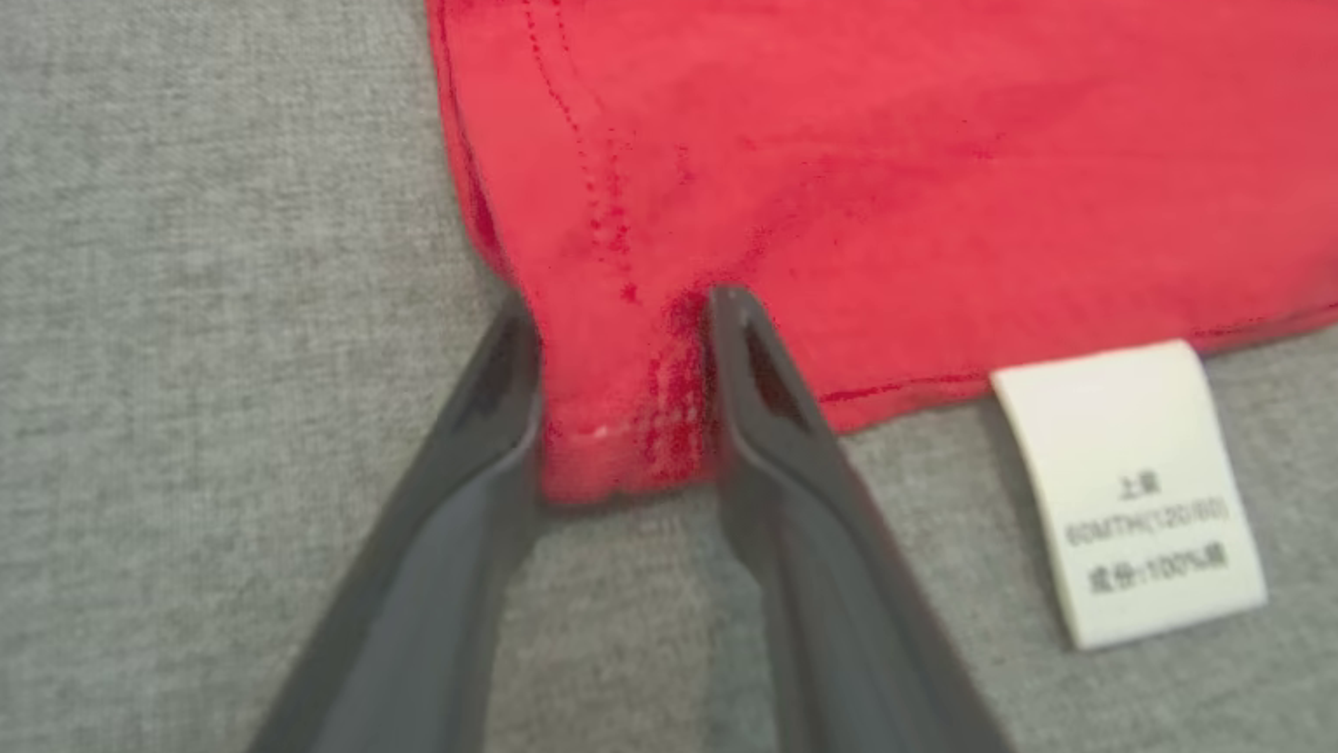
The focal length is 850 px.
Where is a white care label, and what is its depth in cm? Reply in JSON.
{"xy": [1112, 413], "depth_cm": 10.1}
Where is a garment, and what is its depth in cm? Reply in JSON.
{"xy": [1049, 13], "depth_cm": 14.1}
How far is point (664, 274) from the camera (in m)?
0.104
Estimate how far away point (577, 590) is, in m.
0.087
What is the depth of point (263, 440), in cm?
9.1
